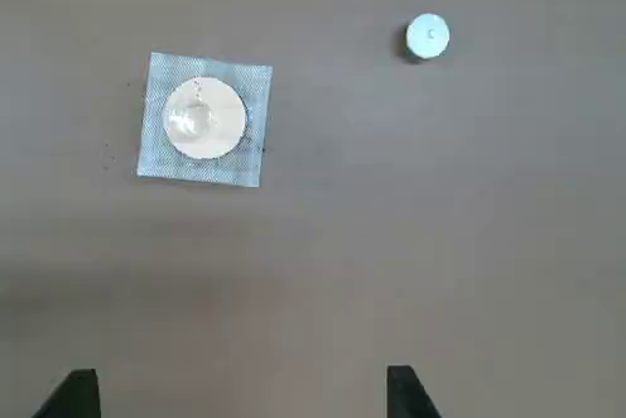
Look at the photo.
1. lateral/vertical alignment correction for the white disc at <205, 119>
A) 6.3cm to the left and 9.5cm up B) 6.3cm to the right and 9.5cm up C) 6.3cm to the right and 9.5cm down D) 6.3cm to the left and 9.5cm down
A)
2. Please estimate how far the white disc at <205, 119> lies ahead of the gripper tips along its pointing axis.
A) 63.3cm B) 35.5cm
B)
